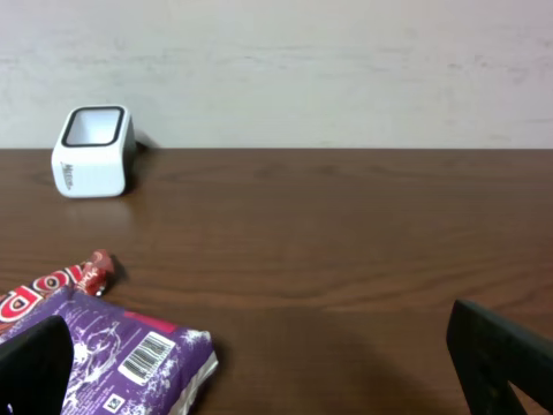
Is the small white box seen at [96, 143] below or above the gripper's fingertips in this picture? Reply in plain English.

The small white box seen at [96, 143] appears above the gripper's fingertips in the picture.

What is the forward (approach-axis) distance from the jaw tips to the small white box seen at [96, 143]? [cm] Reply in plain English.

In the gripper's forward direction, the gap from the tips to the small white box seen at [96, 143] measures 37.6 cm.

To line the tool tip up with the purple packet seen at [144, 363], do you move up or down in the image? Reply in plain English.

In the camera picture, the jaws need to travel toward the purple packet seen at [144, 363] by going down.

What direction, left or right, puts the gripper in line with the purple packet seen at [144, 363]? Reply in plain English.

To center on the purple packet seen at [144, 363], the arm must translate left.

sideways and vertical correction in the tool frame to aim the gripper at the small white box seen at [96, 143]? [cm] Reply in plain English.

The sideways and vertical offset from the gripper's axis to the small white box seen at [96, 143] is 19.2 cm left and 4.9 cm down.

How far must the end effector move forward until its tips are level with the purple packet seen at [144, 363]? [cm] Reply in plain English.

Looking down the gripper's axis, the fingertips are behind the purple packet seen at [144, 363] by 7.9 cm.

